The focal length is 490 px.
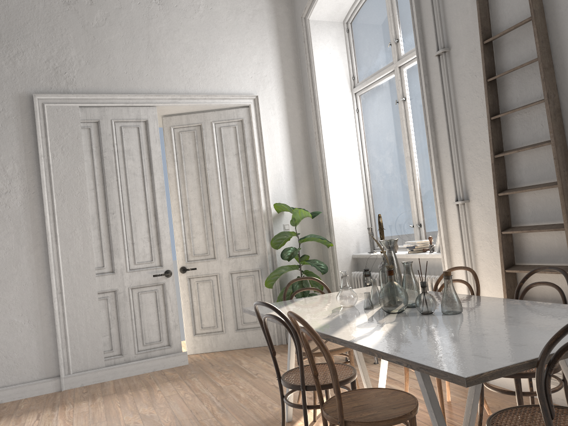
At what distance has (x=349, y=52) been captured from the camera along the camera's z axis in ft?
19.3

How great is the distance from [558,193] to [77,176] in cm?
428

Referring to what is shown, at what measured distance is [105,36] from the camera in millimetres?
5216

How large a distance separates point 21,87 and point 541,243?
15.8ft

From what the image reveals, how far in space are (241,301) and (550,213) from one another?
3.58 m

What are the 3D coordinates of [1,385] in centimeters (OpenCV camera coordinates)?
(-265, 158, 462)

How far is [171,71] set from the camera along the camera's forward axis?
5.46m

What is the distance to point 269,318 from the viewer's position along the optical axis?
3005 mm

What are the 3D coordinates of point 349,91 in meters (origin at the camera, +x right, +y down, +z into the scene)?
(0.78, -1.51, 5.89)

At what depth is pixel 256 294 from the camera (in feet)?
18.8

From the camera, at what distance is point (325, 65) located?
5797mm

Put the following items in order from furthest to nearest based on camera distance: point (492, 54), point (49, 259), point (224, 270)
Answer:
point (224, 270) > point (49, 259) > point (492, 54)

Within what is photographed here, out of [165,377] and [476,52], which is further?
[165,377]

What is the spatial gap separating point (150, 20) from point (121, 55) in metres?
0.53

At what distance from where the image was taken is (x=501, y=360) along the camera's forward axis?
1.60 metres

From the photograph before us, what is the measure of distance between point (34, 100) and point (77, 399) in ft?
9.52

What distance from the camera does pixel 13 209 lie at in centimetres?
477

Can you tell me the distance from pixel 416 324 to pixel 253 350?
11.7ft

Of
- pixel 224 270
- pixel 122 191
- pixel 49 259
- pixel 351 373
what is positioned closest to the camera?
pixel 351 373

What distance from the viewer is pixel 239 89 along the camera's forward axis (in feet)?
18.9

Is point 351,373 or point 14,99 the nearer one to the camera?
point 351,373

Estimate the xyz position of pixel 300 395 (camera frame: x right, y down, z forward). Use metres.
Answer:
(0.12, 1.33, 3.65)

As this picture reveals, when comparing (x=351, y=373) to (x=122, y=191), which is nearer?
(x=351, y=373)
